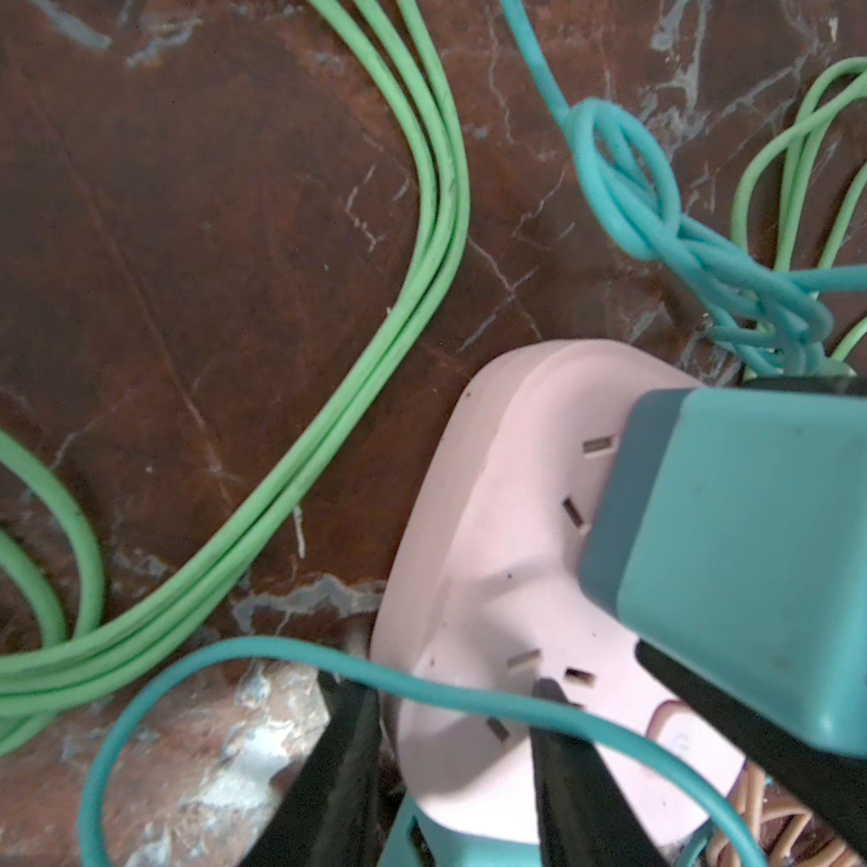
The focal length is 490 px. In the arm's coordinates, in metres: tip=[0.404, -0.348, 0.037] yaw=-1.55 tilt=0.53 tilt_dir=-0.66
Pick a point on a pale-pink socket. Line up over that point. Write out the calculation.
Pale-pink socket: pixel (500, 571)
Where the gripper would land: (450, 712)
Error right in the image ≈ 0.008 m
Error up in the image ≈ 0.027 m
Image right, in the arm's axes = (cos(yaw), sin(yaw)) = (cos(-1.55), sin(-1.55)) = (0.021, -1.000)
Image up, in the arm's axes = (-sin(yaw), cos(yaw)) = (1.000, 0.021)
Move = error right × image right + error up × image up = 0.008 × (0.021, -1.000) + 0.027 × (1.000, 0.021) = (0.027, -0.007) m
New position = tip + move = (0.404, -0.348) + (0.027, -0.007) = (0.431, -0.355) m
Length of the move = √(0.027² + (-0.007)²) = 0.028 m
Lined up to begin with (within 0.02 m)? 0.028 ≥ 0.02, so no
